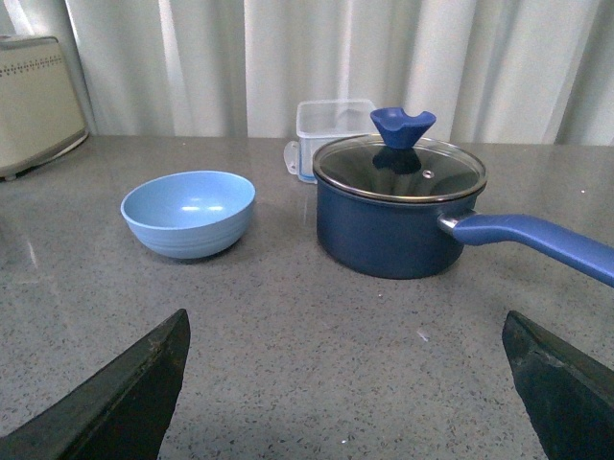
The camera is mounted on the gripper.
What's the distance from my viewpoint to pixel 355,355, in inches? 11.4 inches
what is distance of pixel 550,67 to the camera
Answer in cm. 66.1 centimetres
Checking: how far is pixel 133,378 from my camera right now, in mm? 73 millimetres
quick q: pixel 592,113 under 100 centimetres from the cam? Yes
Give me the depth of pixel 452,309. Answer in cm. 33.3 centimetres
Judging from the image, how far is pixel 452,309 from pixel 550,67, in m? 0.569 metres
